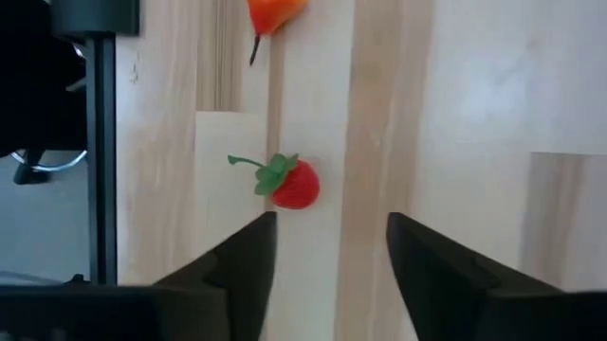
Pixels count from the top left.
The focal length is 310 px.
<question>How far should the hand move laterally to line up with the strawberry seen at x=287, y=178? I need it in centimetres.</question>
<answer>left 1.8</answer>
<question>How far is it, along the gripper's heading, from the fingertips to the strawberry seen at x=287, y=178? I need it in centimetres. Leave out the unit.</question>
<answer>4.7</answer>
